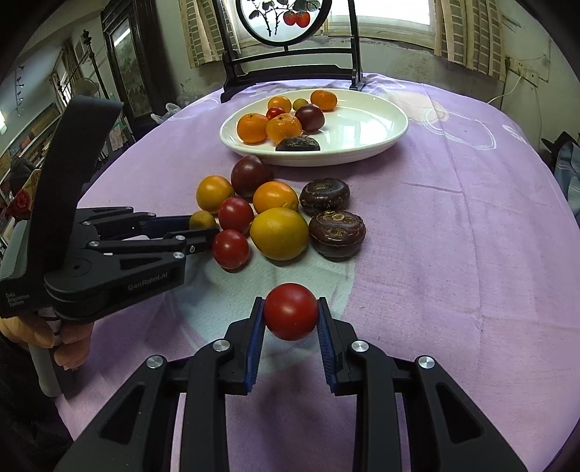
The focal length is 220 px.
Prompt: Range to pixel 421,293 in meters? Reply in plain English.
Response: Roughly 0.134 m from the viewpoint.

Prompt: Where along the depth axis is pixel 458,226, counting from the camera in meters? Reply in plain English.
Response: 0.160 m or so.

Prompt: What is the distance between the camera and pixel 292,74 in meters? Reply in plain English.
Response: 0.436 m or so.

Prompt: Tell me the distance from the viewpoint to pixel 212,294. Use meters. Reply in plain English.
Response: It's about 0.158 m away.

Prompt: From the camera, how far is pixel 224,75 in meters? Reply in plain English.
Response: 1.024 m.

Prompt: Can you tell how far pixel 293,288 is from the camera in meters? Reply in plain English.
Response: Looks like 0.108 m.

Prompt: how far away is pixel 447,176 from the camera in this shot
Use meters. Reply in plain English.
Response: Pixel 447,176 sits about 0.199 m away.

